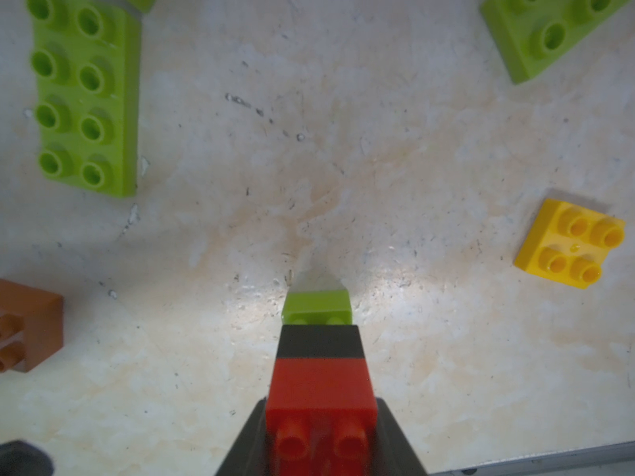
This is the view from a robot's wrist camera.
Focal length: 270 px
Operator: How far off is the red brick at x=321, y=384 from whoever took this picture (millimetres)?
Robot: 75 mm
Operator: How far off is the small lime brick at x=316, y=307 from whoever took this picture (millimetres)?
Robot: 116 mm
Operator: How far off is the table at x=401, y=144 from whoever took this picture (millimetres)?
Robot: 117 mm
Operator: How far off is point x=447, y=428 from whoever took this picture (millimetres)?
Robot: 158 mm
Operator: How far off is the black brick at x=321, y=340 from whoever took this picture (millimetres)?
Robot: 93 mm
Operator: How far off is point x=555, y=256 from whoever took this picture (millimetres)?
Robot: 115 mm
